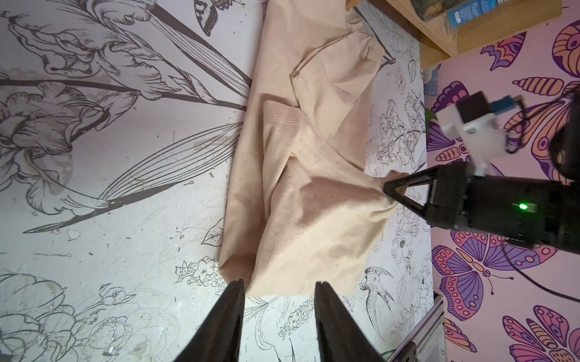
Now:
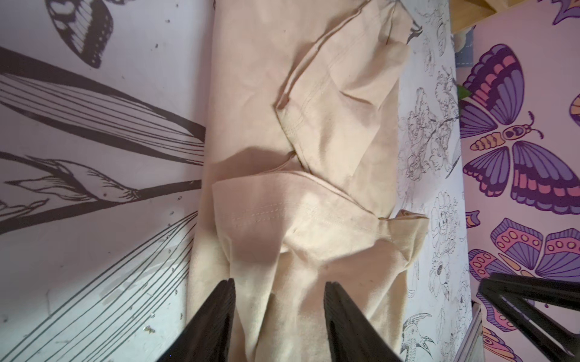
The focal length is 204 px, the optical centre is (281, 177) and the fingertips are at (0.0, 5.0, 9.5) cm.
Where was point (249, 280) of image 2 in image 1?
[278, 150]
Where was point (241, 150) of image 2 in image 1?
[270, 95]
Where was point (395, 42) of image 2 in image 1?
[369, 59]
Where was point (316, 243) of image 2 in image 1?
[311, 166]
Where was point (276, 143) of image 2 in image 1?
[289, 97]
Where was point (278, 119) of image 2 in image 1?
[291, 83]
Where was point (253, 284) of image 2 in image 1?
[279, 153]
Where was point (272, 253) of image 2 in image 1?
[290, 143]
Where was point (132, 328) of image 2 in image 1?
[204, 169]
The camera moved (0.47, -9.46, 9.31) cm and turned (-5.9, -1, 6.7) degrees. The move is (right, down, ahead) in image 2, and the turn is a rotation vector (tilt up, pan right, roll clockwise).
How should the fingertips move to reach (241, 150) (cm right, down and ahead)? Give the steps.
Match in image 1: (270, 95)
Lens distortion: small, but non-square pixels can throw off triangulation
Estimated depth ≈ 13.4 cm
Right of the camera = (x − centre x) × depth ÷ focal length = (241 − 281) × 13.4 ÷ 204 = -2.6 cm
Down from the camera = (y − centre y) × depth ÷ focal length = (150 − 177) × 13.4 ÷ 204 = -1.8 cm
From the fingertips = (right, down, depth) − fingertips = (-2.6, -1.8, 13.4) − (0.0, 5.0, 9.5) = (-2.6, -6.8, 3.9) cm
Between the fingers? no
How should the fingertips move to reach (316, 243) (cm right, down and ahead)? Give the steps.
Match in image 1: (311, 166)
Lens distortion: small
Corrected for the turn = (311, 166) rotated by (5.9, 1, -6.7) degrees = (312, 141)
Parallax in y = 141 − 243 = -102 px
Pixels from centre = 141 − 177 = -36 px
Depth = (focal length × move down − pixels from centre × move ahead) ÷ parallax = (204 × (-9.46) − (-36) × 9.31) ÷ (-102) = (-1929.84 − (-335.16)) ÷ (-102) = -1594.68 ÷ (-102) = 15.6 cm
Right of the camera ≈ 2.7 cm
Down from the camera ≈ 4.8 cm
From the fingertips = (right, down, depth) − fingertips = (2.7, 4.8, 15.6) − (0.0, 5.0, 9.5) = (2.7, -0.2, 6.1) cm
Between the fingers? no
